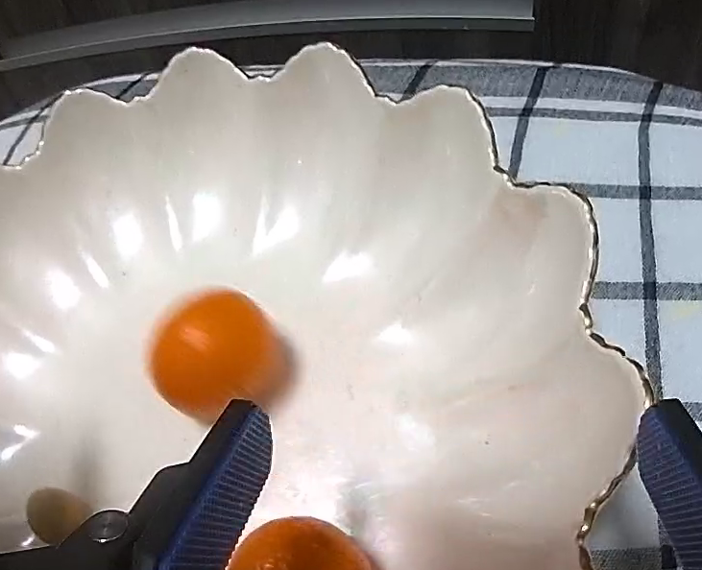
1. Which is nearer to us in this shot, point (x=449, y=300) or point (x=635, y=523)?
point (x=635, y=523)
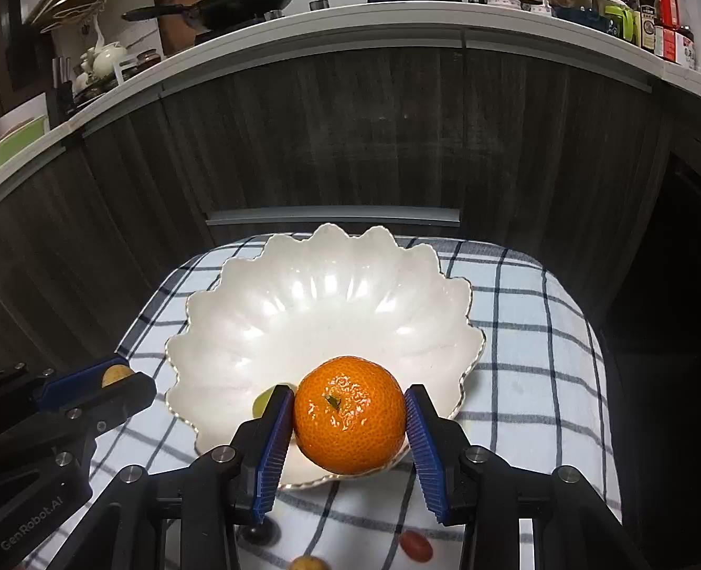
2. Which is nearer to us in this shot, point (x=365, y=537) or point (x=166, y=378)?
point (x=365, y=537)
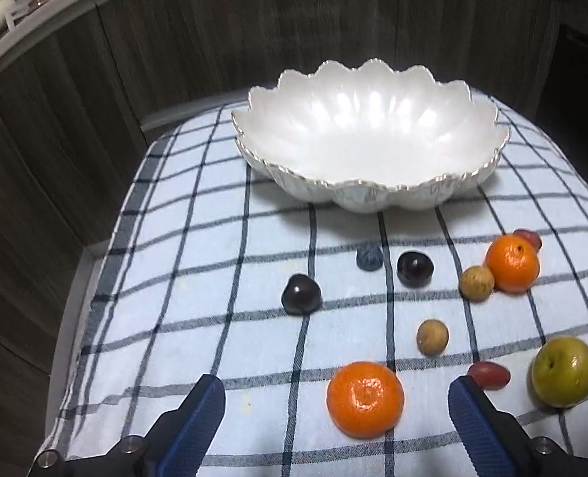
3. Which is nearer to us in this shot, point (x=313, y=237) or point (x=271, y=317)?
point (x=271, y=317)
